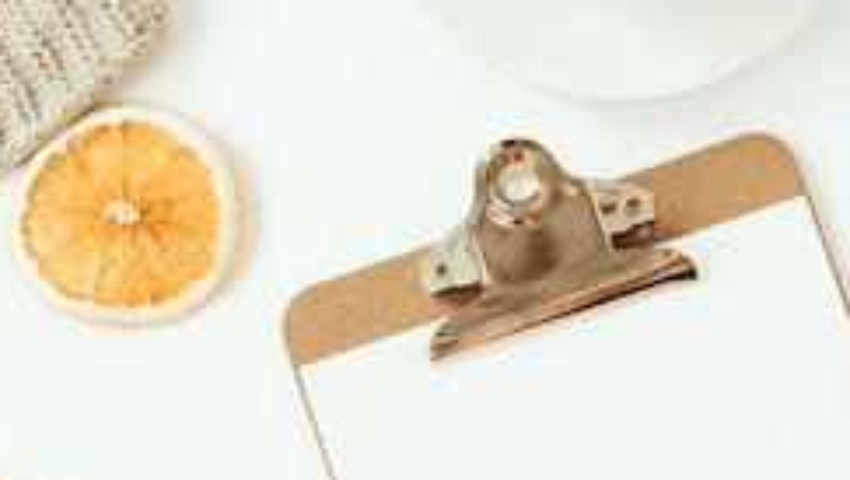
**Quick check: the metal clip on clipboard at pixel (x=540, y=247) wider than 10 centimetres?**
No

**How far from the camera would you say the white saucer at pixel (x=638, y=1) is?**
87.7 centimetres

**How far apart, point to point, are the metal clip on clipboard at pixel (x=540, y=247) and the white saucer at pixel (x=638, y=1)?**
7.3 centimetres

